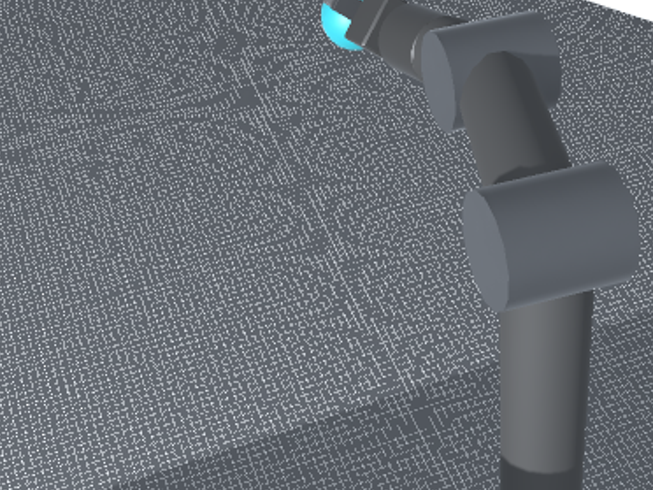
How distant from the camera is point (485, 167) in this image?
0.752 meters

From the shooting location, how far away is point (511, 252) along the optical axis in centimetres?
65.6

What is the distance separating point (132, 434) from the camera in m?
2.239

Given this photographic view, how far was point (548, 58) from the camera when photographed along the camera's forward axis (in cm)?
84.5

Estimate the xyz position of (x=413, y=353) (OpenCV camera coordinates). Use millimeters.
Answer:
(187, 234, 2354)

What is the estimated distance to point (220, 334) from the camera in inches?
94.74

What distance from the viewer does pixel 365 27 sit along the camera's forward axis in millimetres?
980

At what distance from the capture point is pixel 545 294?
678 mm

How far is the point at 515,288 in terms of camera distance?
2.182ft

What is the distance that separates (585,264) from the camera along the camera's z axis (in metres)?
0.669
